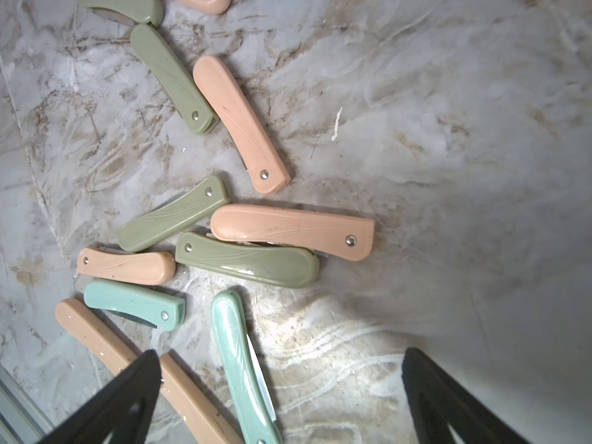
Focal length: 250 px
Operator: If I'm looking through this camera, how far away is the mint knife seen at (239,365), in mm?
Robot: 150
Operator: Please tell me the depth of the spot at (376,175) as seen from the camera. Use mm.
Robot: 137
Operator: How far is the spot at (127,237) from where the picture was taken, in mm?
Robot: 178
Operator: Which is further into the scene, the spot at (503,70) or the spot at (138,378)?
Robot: spot at (503,70)
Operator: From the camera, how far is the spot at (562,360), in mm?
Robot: 114
